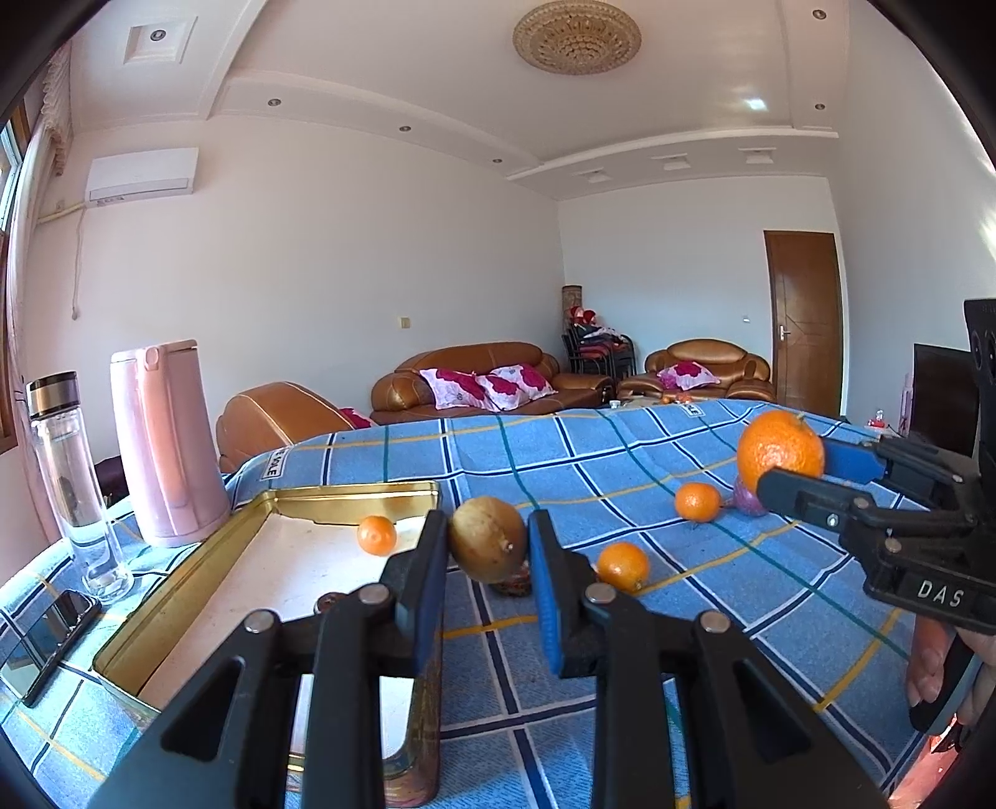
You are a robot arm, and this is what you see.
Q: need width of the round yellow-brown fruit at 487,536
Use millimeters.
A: 26 mm
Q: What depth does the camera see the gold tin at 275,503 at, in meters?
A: 0.353 m
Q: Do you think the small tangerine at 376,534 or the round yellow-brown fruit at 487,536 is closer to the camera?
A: the round yellow-brown fruit
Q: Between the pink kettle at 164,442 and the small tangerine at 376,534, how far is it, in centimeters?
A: 22.7 cm
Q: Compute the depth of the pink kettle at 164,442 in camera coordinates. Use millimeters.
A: 262 mm
